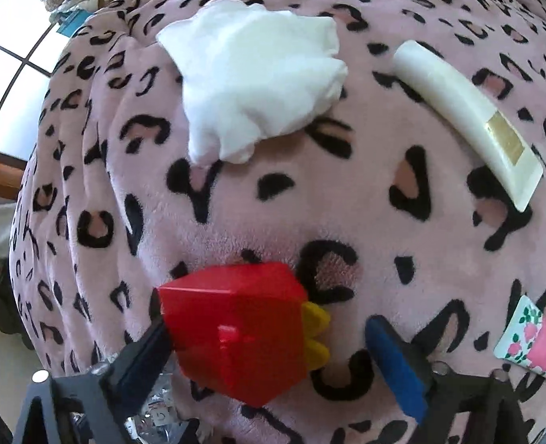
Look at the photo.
From the viewpoint of this photo, the crumpled white tissue at pixel (255, 78) is 0.083 m away.
The direct distance between the crumpled white tissue at pixel (255, 78) and the spot at (203, 395) works out to 0.168 m.
The vector from the spot at (246, 340) to the spot at (314, 126) has a length of 0.099 m.
The spot at (314, 126) has a depth from the camera of 0.113 m.
Looking through the camera, the spot at (153, 204) is about 0.132 m away.
The segment joining the spot at (267, 294) and the spot at (433, 275) has a length of 0.076 m.
As the crow flies, the spot at (315, 231) to the spot at (153, 204) is 0.093 m.
